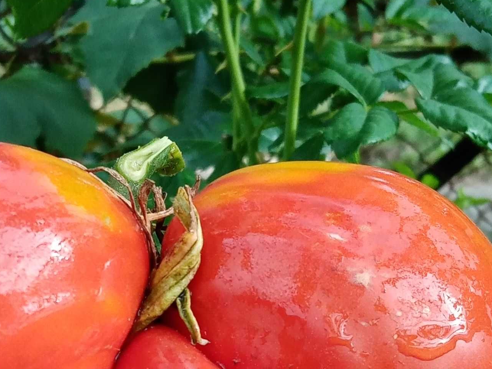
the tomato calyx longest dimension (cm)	4
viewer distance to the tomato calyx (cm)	25
